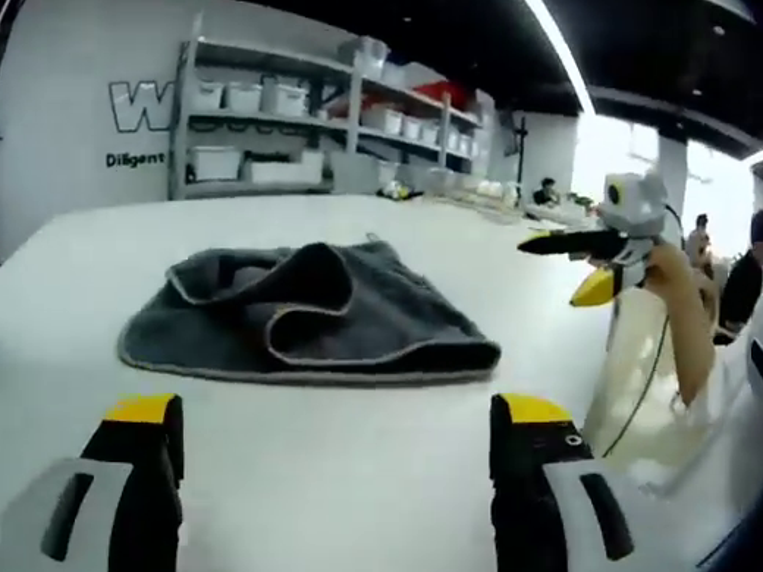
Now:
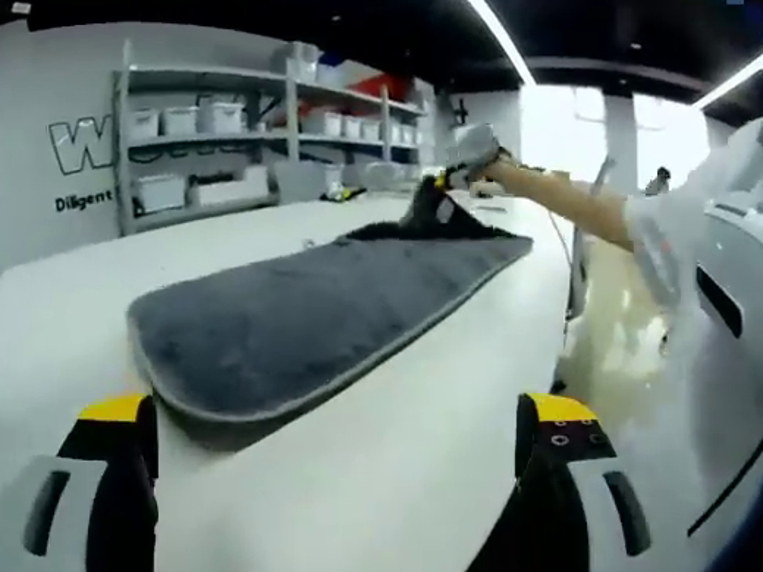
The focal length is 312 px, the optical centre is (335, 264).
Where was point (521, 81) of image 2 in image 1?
[581, 108]
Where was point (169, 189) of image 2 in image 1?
[223, 161]
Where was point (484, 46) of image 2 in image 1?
[550, 69]
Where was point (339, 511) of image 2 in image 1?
[423, 481]
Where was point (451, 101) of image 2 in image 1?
[513, 120]
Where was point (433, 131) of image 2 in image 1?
[489, 144]
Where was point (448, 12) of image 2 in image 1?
[518, 31]
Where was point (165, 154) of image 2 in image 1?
[224, 127]
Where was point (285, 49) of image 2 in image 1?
[354, 42]
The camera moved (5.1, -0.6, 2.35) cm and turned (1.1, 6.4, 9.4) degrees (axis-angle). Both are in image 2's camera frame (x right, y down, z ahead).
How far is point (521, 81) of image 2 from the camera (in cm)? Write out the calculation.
Same point in image 1: (581, 108)
Lens distortion: too large to triangulate
Estimated depth ≈ 449.4 cm
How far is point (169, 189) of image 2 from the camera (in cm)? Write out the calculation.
Same point in image 1: (223, 161)
Lens distortion: too large to triangulate
Estimated depth ≈ 213.9 cm
